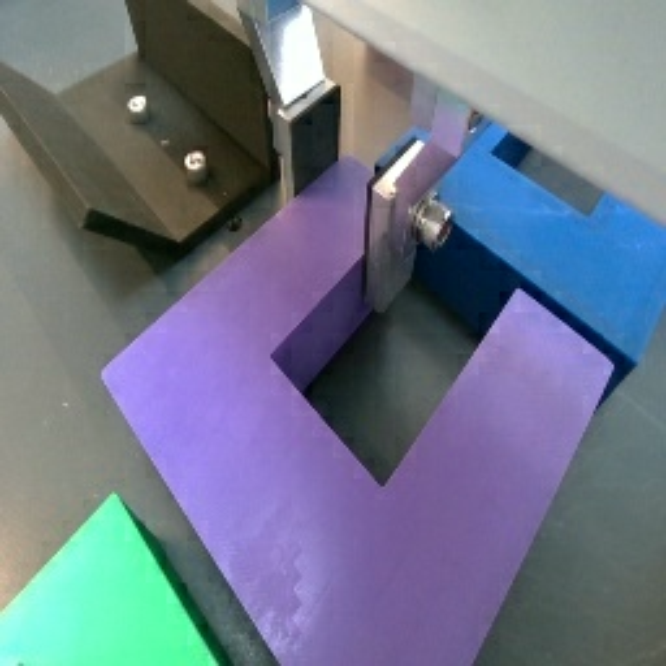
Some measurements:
Which has the larger depth value, the surface at (547, 79) or the surface at (461, 191)? surface at (461, 191)
Checking: how far is the surface at (342, 318) from my camera right now in inches? Leave out the unit. 5.9
Could you figure out which of the surface at (313, 391) and the surface at (495, 524) is farther away? surface at (313, 391)
What's the spatial distance between the surface at (370, 196) and the surface at (495, 524) in inches? Leave out the unit. 2.9
camera-to-surface at (370, 196) minus camera-to-surface at (68, 636) in inches? Leave out the unit. 1.4
